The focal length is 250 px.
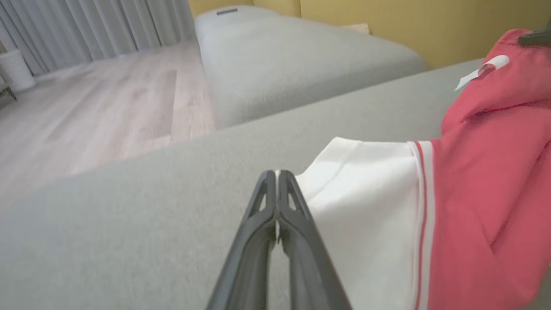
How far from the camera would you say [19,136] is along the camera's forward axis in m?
1.477

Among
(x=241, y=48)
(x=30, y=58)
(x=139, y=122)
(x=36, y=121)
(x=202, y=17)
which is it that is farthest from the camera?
(x=30, y=58)

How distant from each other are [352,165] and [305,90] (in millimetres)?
460

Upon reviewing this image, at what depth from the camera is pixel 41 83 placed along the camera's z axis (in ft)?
8.409

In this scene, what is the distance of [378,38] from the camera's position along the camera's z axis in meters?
0.793

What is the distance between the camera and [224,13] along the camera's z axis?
183.2 cm

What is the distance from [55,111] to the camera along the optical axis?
5.760 ft

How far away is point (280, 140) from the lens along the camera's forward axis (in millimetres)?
323

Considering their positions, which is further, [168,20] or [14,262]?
[168,20]

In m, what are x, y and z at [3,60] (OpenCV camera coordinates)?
(-2.535, -0.885, 2.196)

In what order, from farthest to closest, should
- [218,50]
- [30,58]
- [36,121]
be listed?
[30,58], [36,121], [218,50]

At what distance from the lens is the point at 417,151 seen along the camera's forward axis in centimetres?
16.9

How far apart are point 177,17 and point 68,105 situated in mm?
2013

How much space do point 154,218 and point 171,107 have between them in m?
1.386

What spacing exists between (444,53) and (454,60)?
0.114ft

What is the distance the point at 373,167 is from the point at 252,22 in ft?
4.113

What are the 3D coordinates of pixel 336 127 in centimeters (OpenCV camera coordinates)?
(8.0, -3.7, 32.9)

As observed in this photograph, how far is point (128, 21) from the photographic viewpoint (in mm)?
3054

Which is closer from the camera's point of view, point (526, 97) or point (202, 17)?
point (526, 97)

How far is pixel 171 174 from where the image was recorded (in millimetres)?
302

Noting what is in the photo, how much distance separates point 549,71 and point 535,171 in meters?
0.131

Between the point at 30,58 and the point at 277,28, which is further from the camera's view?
the point at 30,58

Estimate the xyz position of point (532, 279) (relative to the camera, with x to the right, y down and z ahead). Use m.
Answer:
(0.141, 0.069, 0.129)
